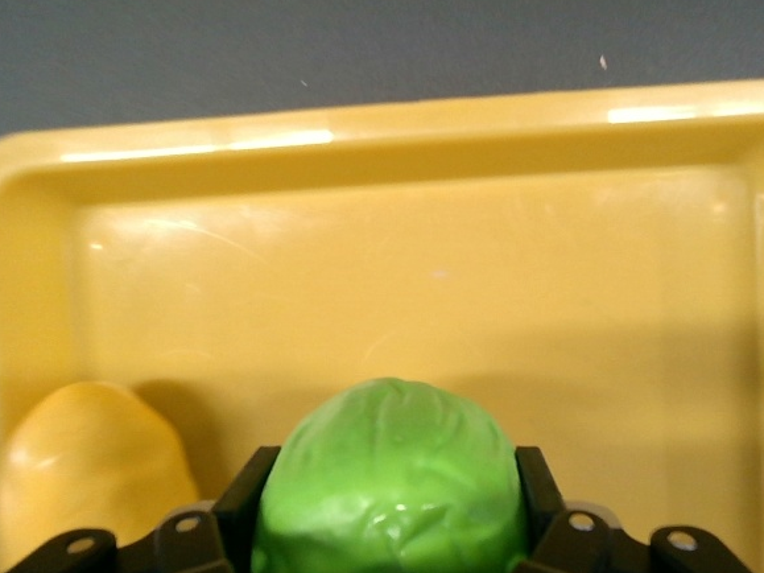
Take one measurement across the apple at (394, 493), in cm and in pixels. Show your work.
Physical size ≈ 6.1 cm
Endpoints: (263, 493), (521, 493)
Size in the image = 521 - 263 = 258 px
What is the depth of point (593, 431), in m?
0.209
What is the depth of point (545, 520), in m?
0.117
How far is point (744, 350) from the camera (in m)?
0.204
